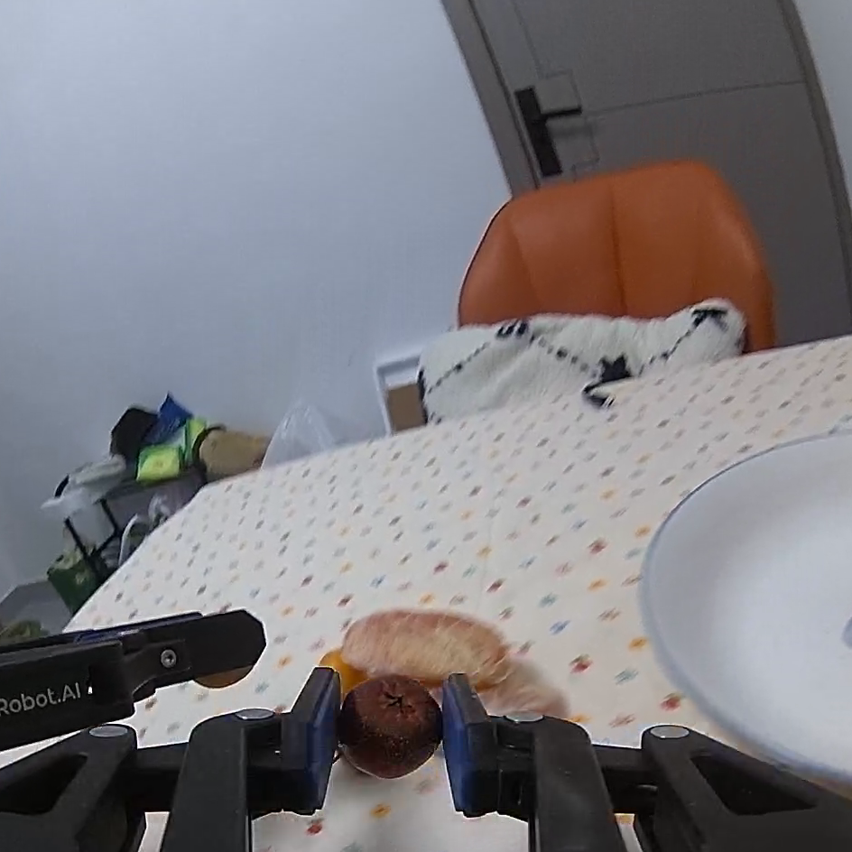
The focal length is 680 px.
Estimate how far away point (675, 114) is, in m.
1.34
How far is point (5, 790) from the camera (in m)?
0.07
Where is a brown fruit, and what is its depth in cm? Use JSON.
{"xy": [388, 724], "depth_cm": 12.2}
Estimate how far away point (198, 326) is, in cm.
189.4
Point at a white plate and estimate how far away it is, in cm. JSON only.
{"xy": [770, 618], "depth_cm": 24.0}
